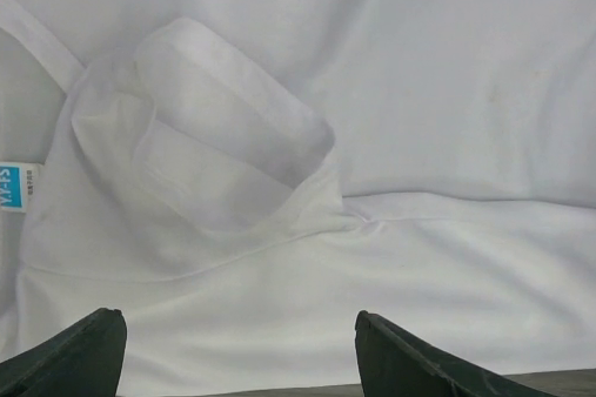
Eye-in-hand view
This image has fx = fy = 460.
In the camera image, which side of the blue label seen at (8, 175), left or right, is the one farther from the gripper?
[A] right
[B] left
[B]
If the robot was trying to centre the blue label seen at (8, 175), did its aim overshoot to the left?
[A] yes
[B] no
[B]
